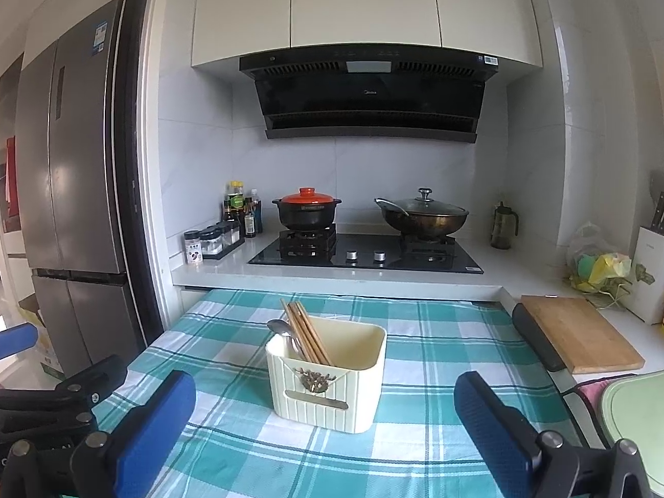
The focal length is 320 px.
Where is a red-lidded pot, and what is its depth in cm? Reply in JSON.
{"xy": [307, 210], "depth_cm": 106.7}
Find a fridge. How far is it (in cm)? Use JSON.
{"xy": [66, 189], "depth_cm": 86.9}
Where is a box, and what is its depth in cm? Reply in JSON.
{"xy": [342, 397], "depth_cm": 40.9}
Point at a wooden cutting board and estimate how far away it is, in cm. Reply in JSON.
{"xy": [589, 344], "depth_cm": 45.0}
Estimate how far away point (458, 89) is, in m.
0.948
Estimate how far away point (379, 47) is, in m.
0.803
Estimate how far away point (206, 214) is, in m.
1.167
